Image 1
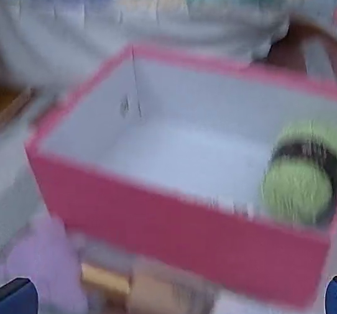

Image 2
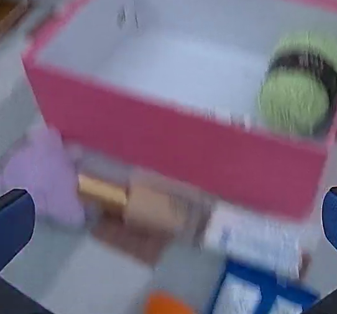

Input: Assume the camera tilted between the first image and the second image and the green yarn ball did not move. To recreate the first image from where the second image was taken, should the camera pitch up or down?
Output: Up.
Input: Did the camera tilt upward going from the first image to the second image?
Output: No.
